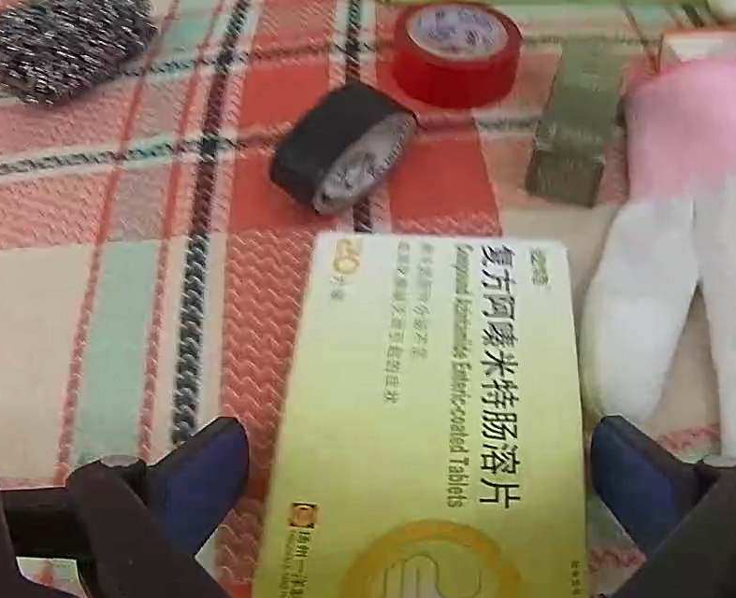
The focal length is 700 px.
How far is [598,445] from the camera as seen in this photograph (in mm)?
140

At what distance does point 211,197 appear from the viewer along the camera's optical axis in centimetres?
21.8

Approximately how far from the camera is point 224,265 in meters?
0.202

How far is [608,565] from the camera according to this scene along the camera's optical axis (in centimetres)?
14.3

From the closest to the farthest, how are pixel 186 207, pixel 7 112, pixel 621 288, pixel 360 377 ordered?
pixel 360 377 < pixel 621 288 < pixel 186 207 < pixel 7 112

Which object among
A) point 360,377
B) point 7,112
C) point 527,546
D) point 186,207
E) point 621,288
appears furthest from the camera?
point 7,112

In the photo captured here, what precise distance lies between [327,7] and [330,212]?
11.9 centimetres

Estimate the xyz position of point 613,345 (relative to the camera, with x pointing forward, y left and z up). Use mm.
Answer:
(165, -61, -12)

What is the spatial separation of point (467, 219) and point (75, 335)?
4.79 inches

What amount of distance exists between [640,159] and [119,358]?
17.1 cm

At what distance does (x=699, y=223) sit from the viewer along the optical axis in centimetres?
18.6

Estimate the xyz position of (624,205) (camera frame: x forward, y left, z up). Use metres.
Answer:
(0.208, -0.081, 0.029)

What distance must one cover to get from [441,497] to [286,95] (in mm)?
163

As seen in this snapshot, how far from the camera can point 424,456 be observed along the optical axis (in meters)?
0.143

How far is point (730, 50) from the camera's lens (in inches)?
8.72

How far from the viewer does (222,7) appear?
0.285 meters

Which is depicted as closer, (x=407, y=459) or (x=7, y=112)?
(x=407, y=459)

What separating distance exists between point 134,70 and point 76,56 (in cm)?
3.3

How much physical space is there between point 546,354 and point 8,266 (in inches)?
6.57

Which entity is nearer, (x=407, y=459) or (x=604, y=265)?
(x=407, y=459)

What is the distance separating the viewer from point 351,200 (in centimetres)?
21.3

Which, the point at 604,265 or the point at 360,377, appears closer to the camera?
the point at 360,377

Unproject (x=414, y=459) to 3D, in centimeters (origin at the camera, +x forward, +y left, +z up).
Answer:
(14.3, -0.9, -3.4)
